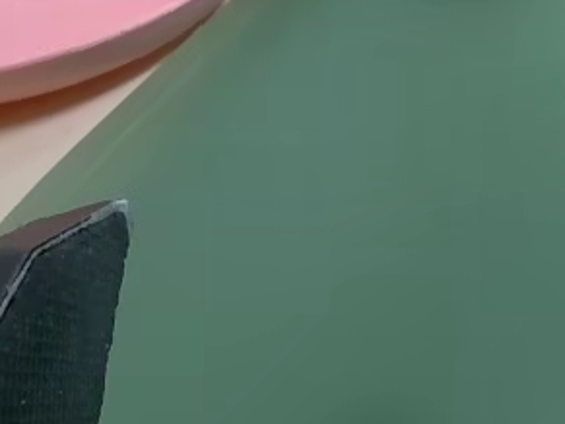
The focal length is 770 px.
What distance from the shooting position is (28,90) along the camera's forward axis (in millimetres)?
210

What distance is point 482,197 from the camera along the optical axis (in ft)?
0.60

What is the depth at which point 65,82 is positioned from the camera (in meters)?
0.21

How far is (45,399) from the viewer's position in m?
0.08

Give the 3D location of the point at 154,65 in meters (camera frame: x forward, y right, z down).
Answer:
(0.226, -0.038, -0.043)

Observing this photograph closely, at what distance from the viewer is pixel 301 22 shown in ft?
0.77

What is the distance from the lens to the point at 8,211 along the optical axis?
19.2 centimetres

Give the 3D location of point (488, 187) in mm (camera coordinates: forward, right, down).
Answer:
(184, 50, -6)

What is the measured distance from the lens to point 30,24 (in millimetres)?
240

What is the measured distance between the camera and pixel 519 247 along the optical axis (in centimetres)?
17.0

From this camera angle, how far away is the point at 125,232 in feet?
0.33
